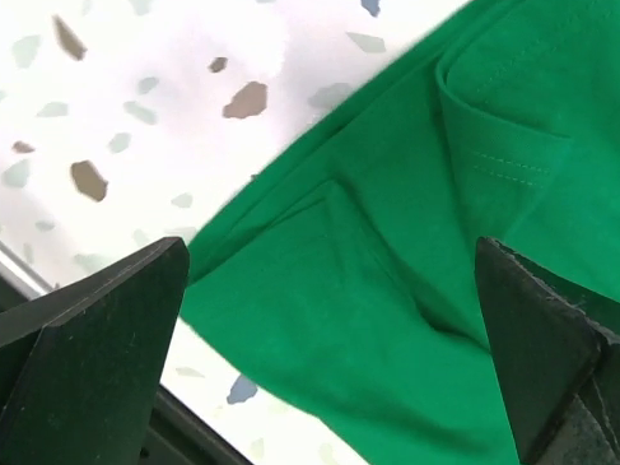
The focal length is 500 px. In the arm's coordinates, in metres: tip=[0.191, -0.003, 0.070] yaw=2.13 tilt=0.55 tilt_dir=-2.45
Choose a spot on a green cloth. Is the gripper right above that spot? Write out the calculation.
Green cloth: at (569, 120)
Going straight down, the gripper lands at: (345, 188)
Error right in the picture: about 0.085 m
Error up in the picture: about 0.030 m
Picture right, in the arm's axes = (cos(yaw), sin(yaw)) = (cos(2.13), sin(2.13)) = (-0.531, 0.848)
Picture up, in the arm's axes = (-sin(yaw), cos(yaw)) = (-0.848, -0.531)
Move = error right * picture right + error up * picture up = 0.085 * (-0.531, 0.848) + 0.030 * (-0.848, -0.531) = (-0.071, 0.056) m
Goal = tip + move = (0.191, -0.003) + (-0.071, 0.056) = (0.120, 0.053) m
Length of the move = sqrt((-0.071)^2 + 0.056^2) = 0.090 m
Lined up (within 0.02 m)? 0.090 >= 0.02, so no
